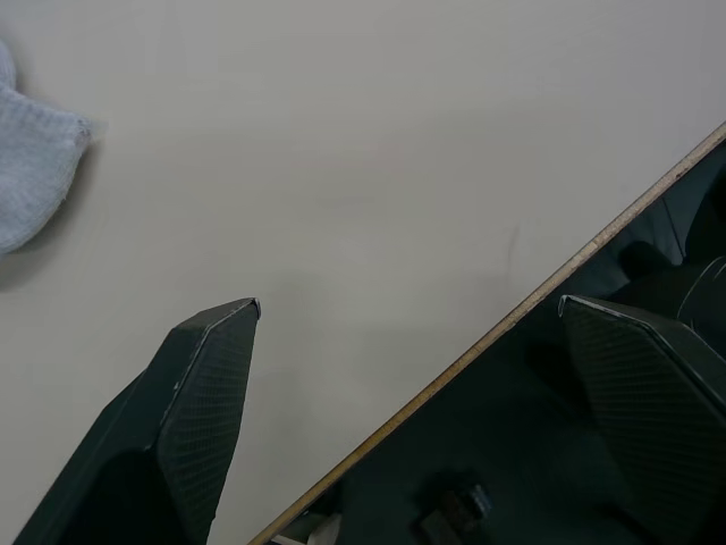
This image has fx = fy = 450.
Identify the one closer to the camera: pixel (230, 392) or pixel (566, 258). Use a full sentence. Of pixel (230, 392) and pixel (566, 258), the one in front from the camera's view is pixel (230, 392).
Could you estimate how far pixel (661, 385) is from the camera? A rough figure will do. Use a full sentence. From the viewpoint of this photo, pixel (661, 385) is 0.07 meters away.
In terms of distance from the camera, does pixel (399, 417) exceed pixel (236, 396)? Yes.
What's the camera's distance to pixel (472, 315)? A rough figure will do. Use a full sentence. The estimated depth of pixel (472, 315) from the camera is 0.13 meters.
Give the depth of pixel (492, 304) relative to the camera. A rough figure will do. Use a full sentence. From the viewpoint of this photo, pixel (492, 304) is 0.13 meters away.
